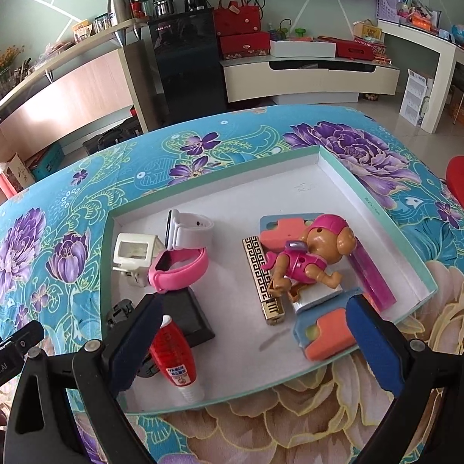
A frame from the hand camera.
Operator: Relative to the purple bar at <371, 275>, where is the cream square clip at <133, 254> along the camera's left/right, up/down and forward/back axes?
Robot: left 23.4 cm, up 1.7 cm, forward 2.1 cm
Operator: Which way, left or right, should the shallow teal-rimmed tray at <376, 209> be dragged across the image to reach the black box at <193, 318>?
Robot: left
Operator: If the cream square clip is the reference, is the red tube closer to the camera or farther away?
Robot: closer
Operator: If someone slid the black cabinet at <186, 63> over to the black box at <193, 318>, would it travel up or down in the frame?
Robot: down
